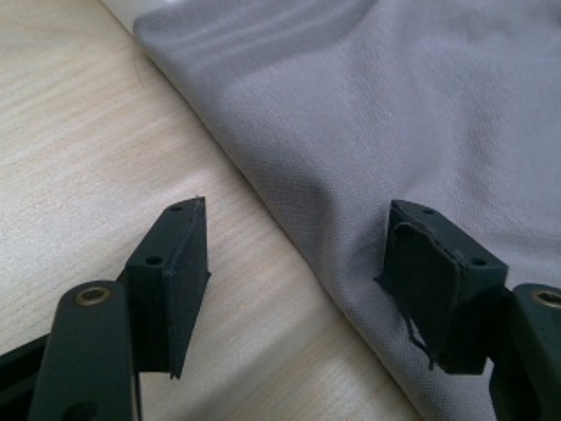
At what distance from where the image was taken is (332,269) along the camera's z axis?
0.10m

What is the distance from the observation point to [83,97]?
12.3cm

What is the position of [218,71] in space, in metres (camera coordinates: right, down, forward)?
(-0.020, -0.045, 0.121)

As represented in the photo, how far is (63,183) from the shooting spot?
110 mm

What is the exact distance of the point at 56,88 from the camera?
0.12 metres

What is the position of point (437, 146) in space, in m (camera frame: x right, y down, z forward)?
(0.048, -0.019, 0.117)

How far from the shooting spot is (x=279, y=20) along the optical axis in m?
0.14

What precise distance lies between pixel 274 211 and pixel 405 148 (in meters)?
0.04

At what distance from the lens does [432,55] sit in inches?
5.67

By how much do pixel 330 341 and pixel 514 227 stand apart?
6.1 centimetres

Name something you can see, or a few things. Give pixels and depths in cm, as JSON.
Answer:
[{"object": "grey cloth", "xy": [463, 113], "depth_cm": 12.7}]

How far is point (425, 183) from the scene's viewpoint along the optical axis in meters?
0.11

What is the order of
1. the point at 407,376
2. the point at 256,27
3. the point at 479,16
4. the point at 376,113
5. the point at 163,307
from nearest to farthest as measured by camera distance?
the point at 163,307, the point at 407,376, the point at 376,113, the point at 256,27, the point at 479,16

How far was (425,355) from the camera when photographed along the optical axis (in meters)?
0.09

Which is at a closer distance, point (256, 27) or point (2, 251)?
point (2, 251)

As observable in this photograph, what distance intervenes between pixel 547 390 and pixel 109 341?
0.06 m

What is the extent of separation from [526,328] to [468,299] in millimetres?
11

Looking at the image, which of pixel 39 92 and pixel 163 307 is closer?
pixel 163 307
